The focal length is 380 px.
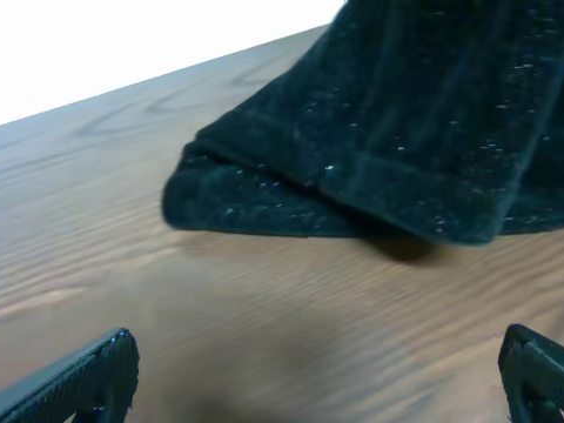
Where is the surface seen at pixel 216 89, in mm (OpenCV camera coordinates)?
(-85, -160, 509)

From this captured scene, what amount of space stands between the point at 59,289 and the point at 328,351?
0.687 ft

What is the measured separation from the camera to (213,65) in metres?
0.570

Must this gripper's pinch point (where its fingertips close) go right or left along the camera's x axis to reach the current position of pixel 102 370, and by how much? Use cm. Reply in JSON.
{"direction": "left", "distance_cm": 4.4}

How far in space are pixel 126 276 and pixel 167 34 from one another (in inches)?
15.65

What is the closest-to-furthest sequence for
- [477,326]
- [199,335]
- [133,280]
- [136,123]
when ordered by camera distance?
[477,326]
[199,335]
[133,280]
[136,123]

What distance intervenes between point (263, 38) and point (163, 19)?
15.3 centimetres

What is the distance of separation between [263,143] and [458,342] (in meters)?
0.201

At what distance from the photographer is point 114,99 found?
1.748 feet

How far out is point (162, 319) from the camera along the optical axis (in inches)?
10.39

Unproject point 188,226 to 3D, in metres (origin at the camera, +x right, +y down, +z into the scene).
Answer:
(-0.076, 0.012, 0.320)

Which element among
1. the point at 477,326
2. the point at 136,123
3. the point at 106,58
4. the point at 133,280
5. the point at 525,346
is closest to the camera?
the point at 525,346

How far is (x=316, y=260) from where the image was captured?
0.911ft

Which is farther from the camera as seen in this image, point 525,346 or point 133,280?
point 133,280

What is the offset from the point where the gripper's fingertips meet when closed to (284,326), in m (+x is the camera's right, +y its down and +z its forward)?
(-0.004, 0.039, 0.149)

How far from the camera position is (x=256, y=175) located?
1.035 feet

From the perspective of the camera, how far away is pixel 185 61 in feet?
1.916

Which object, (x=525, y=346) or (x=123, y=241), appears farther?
(x=123, y=241)

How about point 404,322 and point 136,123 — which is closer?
point 404,322

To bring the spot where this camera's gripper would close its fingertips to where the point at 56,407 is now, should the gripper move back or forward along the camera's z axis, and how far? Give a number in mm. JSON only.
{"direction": "back", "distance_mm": 26}

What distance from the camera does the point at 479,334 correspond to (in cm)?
21.7

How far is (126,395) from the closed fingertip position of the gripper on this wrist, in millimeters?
44

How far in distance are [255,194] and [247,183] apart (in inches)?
0.48

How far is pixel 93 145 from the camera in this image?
1.477 feet

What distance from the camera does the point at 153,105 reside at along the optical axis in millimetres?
501

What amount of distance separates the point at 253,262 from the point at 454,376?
0.153m

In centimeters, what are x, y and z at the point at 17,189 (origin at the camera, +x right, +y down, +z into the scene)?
(-27.0, -2.2, 40.7)
